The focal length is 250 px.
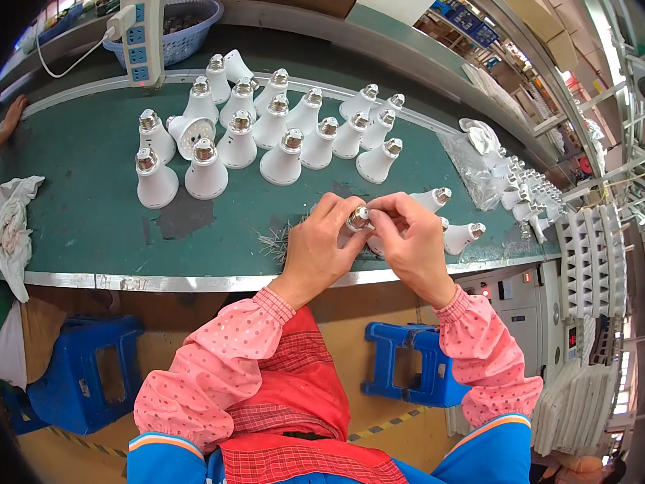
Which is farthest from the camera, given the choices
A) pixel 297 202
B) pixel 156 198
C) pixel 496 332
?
pixel 297 202

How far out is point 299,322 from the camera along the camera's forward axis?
461 millimetres

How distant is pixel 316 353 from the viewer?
459mm

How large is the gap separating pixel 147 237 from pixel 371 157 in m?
0.393

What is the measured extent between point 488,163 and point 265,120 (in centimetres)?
68.3

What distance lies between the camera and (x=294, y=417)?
30.3 cm

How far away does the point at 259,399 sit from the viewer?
1.030 ft

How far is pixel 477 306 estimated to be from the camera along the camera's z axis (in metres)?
0.261

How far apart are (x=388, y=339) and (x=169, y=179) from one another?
1026 millimetres

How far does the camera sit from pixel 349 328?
4.146ft

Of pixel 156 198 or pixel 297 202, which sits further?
pixel 297 202

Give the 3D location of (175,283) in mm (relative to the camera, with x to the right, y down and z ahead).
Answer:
(-193, 53, 280)

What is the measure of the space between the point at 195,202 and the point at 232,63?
268mm

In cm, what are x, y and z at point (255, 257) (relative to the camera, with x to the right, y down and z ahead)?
(-9.1, 2.1, 32.7)

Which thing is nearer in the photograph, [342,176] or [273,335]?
[273,335]

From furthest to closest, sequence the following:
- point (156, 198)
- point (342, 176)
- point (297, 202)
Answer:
point (342, 176)
point (297, 202)
point (156, 198)

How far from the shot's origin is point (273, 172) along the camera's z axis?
352 millimetres

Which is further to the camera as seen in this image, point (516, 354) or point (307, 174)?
point (307, 174)

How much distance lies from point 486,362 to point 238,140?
45.0 cm

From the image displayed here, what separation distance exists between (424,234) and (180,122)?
386mm

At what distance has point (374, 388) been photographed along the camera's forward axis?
0.992 metres

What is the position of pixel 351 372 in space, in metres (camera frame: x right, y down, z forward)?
(0.137, 0.655, 1.114)

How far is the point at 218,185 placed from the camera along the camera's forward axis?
324 mm
